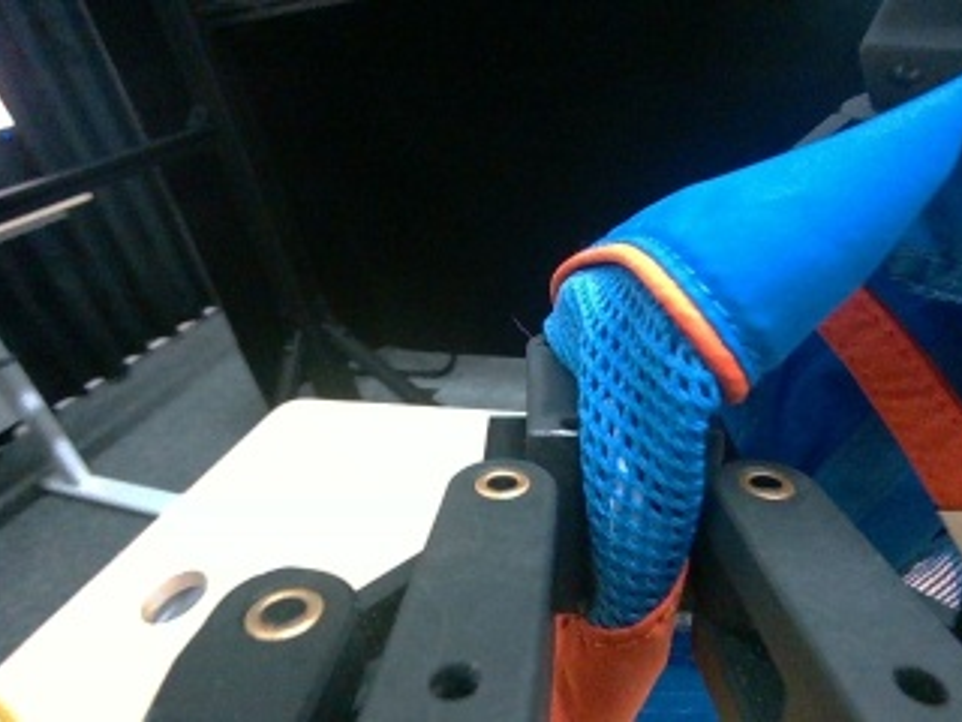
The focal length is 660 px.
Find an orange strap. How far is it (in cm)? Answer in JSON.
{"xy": [936, 428], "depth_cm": 13.4}
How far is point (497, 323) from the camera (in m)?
1.786
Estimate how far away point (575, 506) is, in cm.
8.4
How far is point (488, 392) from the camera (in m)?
1.753
